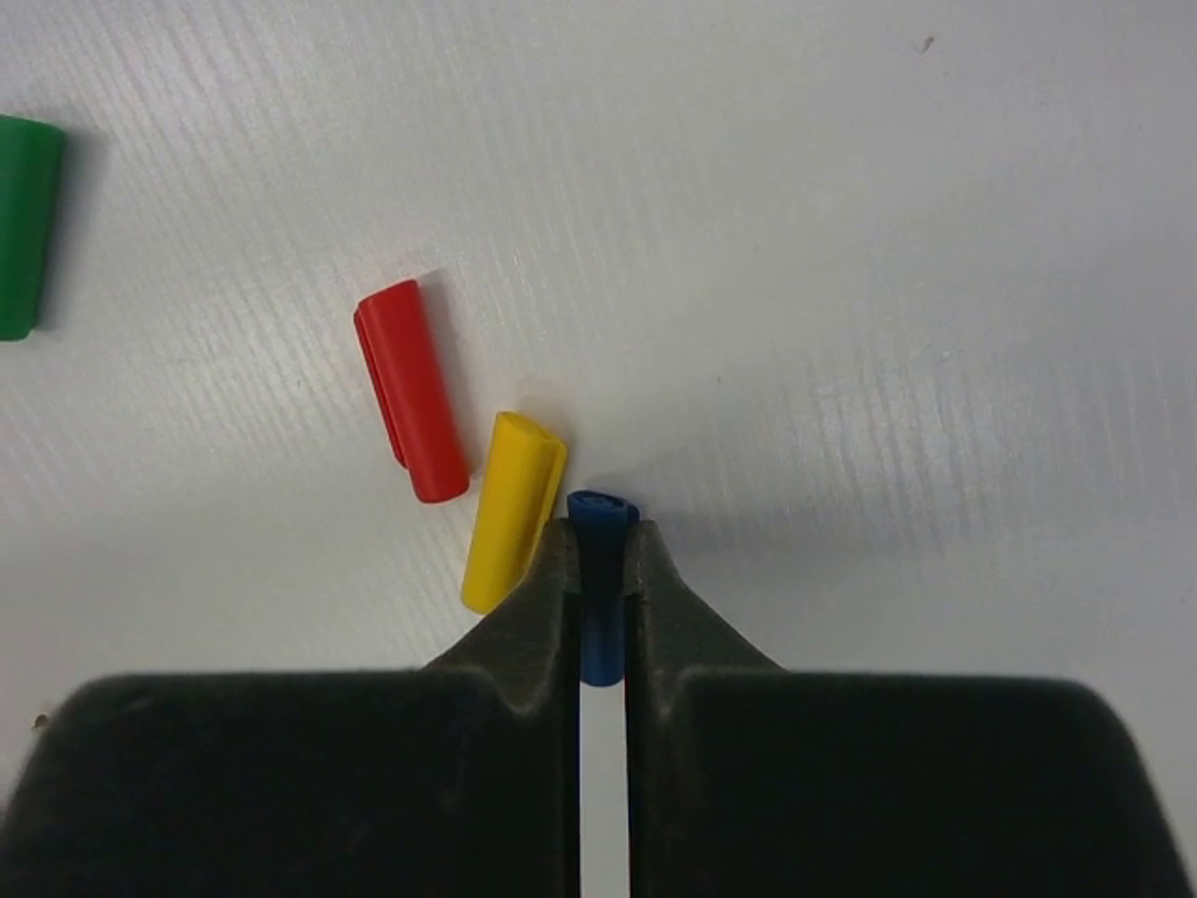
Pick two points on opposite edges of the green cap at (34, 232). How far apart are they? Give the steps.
Actual size ~ 3.9 cm
Endpoints: (34, 120), (34, 328)
Apparent size = 328 - 120 = 208 px
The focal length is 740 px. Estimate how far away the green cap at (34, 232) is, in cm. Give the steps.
Distance from the camera = focal length * actual size / apparent size = 740 * 3.9 / 208 = 13.9 cm
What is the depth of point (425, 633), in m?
0.16
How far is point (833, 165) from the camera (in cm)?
12.7
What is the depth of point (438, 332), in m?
0.14
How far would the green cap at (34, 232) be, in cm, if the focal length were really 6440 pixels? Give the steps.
Distance from the camera = focal length * actual size / apparent size = 6440 * 3.9 / 208 = 120.8 cm
